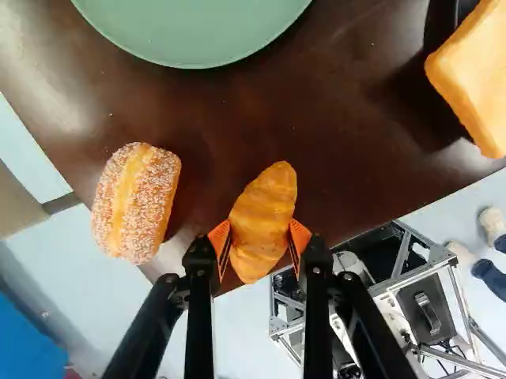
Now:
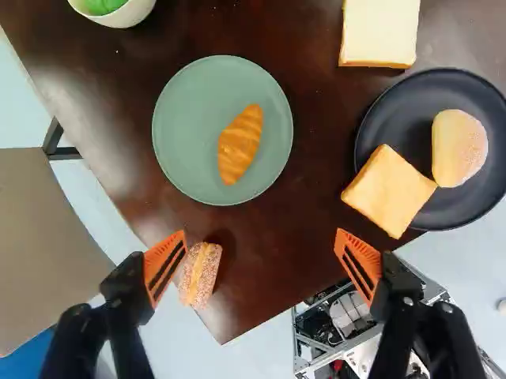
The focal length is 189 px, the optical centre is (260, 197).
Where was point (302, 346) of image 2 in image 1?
[280, 305]
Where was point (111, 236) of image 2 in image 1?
[55, 175]
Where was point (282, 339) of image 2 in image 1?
[255, 295]
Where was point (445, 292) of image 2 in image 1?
[455, 257]
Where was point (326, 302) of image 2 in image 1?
hidden
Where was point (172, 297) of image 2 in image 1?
hidden
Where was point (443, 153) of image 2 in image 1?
out of view
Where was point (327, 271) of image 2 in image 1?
[356, 214]
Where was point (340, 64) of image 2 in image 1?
out of view
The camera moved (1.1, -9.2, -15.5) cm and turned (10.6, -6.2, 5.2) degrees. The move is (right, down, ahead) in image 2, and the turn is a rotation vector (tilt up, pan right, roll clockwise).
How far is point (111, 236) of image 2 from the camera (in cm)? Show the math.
Match in image 1: (55, 175)
Lens distortion: too large to triangulate
Depth by eye ≈ 124.6 cm
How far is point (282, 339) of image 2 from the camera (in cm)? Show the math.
Match in image 1: (255, 295)
Lens distortion: small
With the camera's turn undone = (255, 295) rotated by (-10.6, 6.2, -5.2) degrees = (288, 345)
Disparity in x = 288 - 282 = 6 px, too small to triangulate
Depth by eye ≈ 121.0 cm
